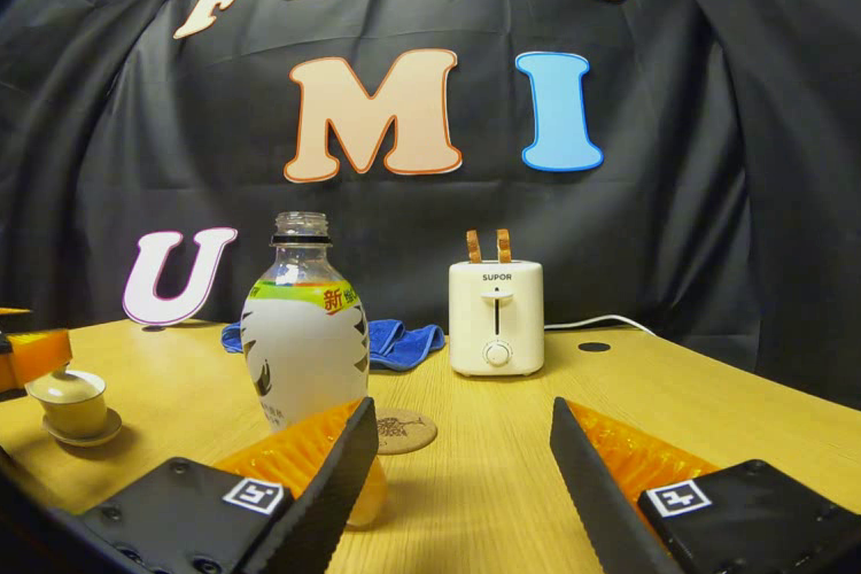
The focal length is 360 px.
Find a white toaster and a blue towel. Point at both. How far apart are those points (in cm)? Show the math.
White toaster: at (494, 331), depth ~ 46.6 cm
Blue towel: at (402, 348), depth ~ 55.1 cm
Difference in the image plane ~ 15.1 cm
Depth difference = 55.1 - 46.6 = 8.5 cm
Distance = sqrt(difference in the image plane**2 + depth difference**2) = sqrt(15.1**2 + 8.5**2) = 17.3 cm
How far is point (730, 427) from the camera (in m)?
0.24
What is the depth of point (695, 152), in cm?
70.3
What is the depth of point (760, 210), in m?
0.66
